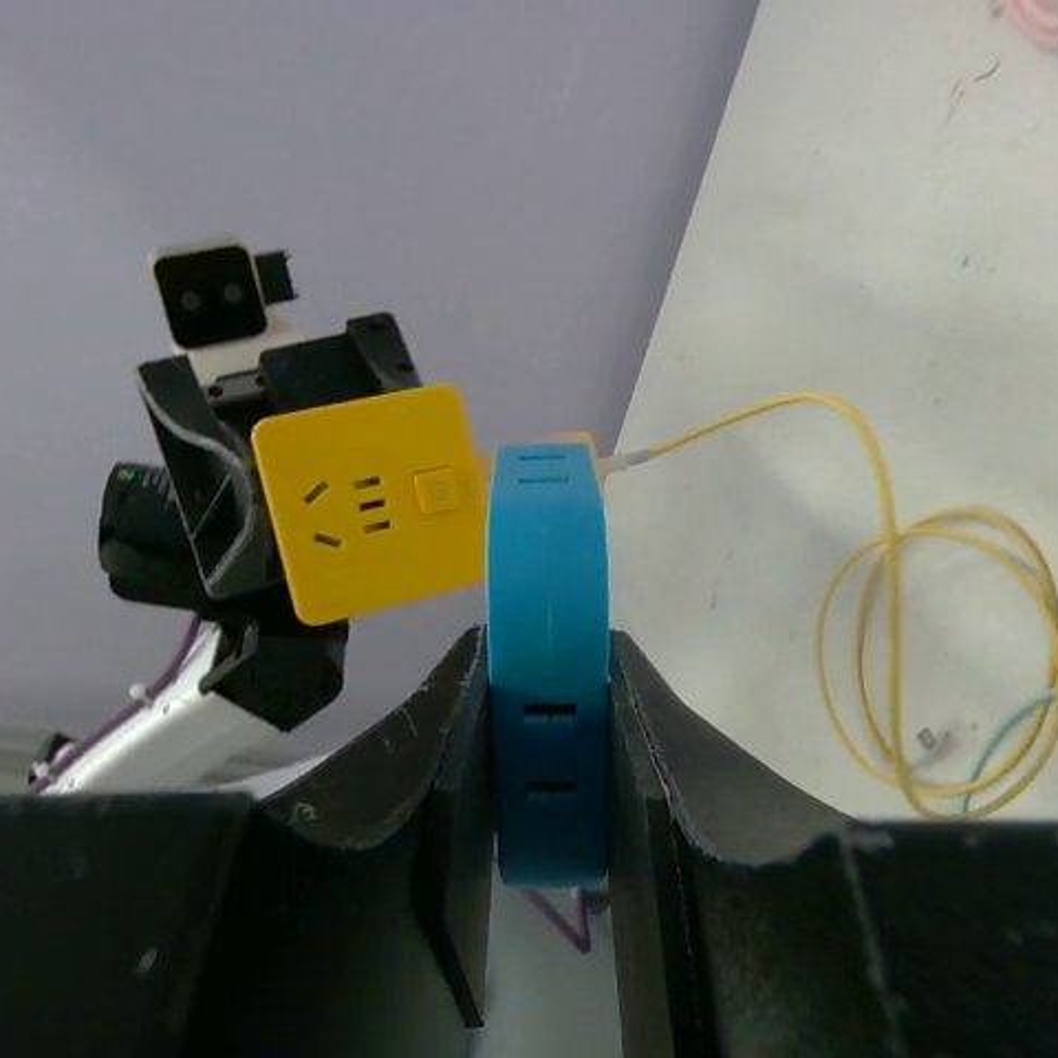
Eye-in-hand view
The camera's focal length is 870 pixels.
Edge to edge, how wide is the yellow cube-shaped plastic socket adapter at column 373, row 490? Answer in cm. Digits only.
Answer:
5.8
How far back from the lens is the yellow cube-shaped plastic socket adapter at column 373, row 490? Answer in cm. Digits only.
Answer:
24.1
